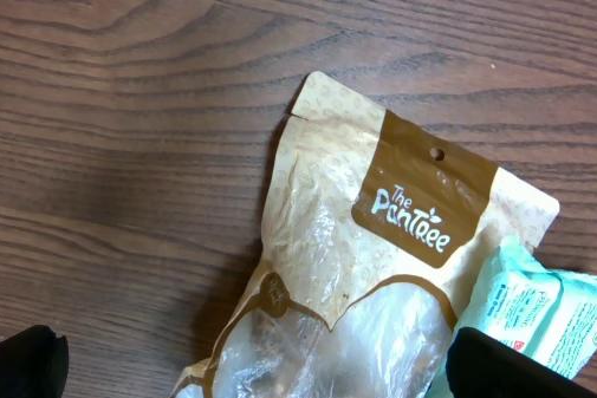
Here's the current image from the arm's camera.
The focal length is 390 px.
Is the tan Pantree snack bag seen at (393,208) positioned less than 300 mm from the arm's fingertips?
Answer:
Yes.
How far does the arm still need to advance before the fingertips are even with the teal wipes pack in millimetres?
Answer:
72
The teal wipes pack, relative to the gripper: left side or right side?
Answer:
right
